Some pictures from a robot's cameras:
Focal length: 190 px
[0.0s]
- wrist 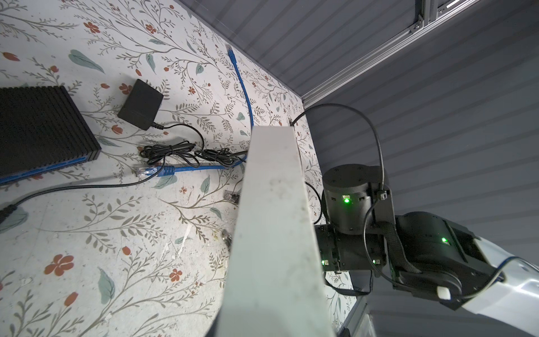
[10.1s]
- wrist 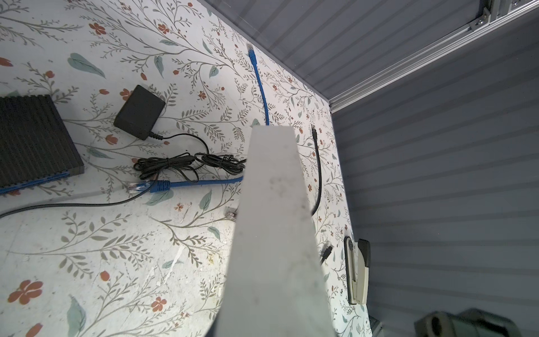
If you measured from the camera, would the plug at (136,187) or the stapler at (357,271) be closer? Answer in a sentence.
The plug is nearer the lens.
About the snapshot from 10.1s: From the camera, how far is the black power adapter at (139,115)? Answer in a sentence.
I'd say 220mm.
